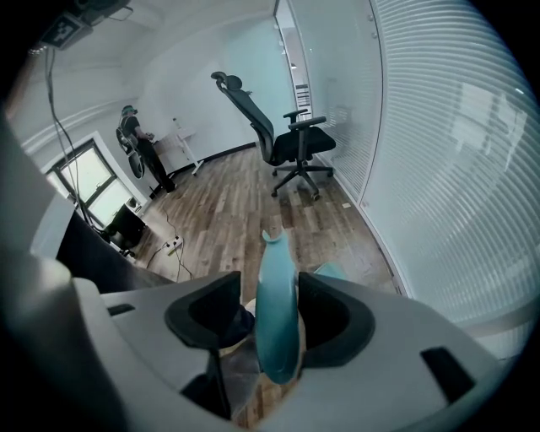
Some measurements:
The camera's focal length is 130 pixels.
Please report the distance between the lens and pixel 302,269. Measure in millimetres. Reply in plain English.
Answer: Roughly 722 millimetres.
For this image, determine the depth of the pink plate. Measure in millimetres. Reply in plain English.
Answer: I don't see the pink plate anywhere in the frame.
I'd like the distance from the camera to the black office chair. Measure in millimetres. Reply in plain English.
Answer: I'd estimate 927 millimetres.
